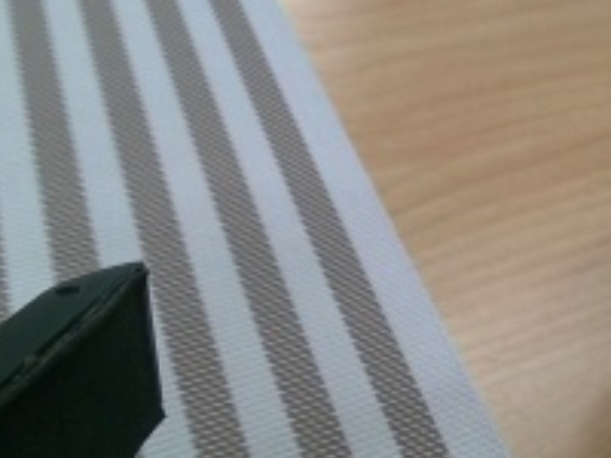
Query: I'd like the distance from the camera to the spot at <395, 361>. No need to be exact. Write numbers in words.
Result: one hundred seventy-four millimetres
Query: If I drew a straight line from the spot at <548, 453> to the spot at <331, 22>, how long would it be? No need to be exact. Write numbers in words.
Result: one hundred seventy-eight millimetres
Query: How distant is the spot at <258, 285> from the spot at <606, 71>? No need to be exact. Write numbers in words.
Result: one hundred seventy-one millimetres
